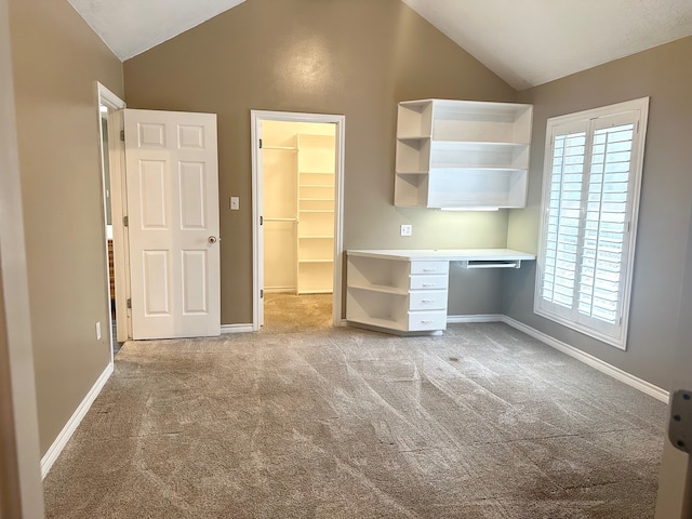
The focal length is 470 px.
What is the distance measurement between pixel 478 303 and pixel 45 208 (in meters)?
4.17

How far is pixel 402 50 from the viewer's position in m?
4.65

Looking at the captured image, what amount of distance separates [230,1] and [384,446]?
3.81 m

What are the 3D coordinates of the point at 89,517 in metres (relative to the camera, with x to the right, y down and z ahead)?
(-1.10, 1.10, 2.02)

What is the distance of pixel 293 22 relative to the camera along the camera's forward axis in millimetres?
4395

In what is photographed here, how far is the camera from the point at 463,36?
4.54 m

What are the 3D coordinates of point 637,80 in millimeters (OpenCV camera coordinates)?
(2125, -1305, 3445)

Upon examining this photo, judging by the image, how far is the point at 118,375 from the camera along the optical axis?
11.6ft

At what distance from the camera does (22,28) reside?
7.13 ft

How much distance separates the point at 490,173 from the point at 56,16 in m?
3.88

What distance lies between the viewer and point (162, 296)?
4312 mm

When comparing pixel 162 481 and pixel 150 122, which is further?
pixel 150 122

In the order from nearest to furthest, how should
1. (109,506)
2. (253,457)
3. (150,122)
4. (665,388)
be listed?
(109,506)
(253,457)
(665,388)
(150,122)

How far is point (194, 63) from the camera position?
4.24 m

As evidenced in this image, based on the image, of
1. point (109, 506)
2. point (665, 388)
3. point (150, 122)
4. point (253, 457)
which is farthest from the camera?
point (150, 122)

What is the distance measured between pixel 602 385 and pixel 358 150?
116 inches

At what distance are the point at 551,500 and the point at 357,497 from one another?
901 mm

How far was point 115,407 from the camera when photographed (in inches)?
120

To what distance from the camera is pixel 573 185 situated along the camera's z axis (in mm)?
4062

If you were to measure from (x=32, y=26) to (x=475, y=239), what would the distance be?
4154mm

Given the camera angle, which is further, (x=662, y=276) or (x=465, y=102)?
(x=465, y=102)

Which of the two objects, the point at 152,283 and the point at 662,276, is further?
the point at 152,283

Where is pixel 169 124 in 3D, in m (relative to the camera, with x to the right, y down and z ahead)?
(-1.54, -1.17, 4.12)
